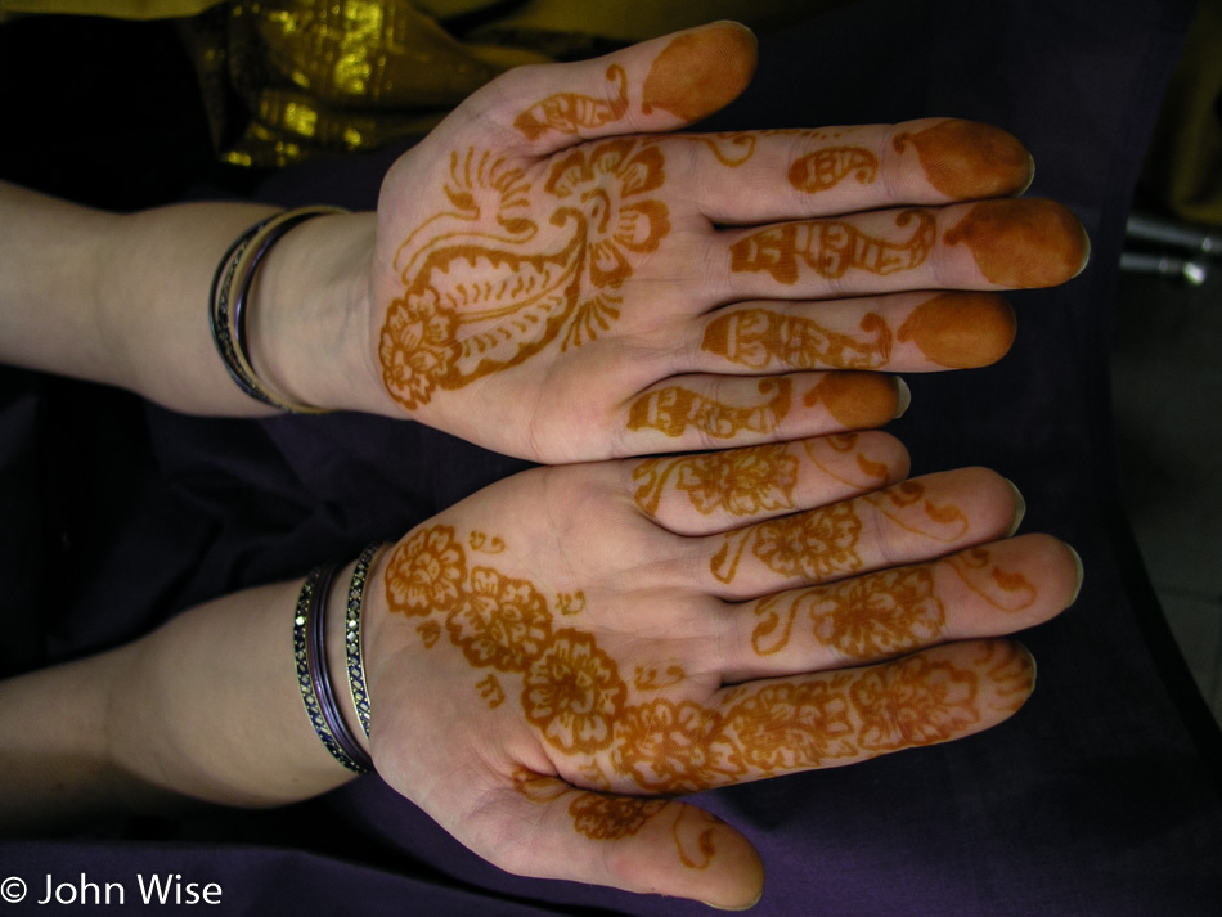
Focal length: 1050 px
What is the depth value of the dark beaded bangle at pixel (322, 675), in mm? 249 mm.
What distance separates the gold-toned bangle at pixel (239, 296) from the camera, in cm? 27.7 cm.
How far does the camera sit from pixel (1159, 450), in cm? 36.6 cm.
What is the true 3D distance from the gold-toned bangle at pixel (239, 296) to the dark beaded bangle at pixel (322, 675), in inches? 4.0 in.
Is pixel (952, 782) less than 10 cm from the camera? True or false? False.
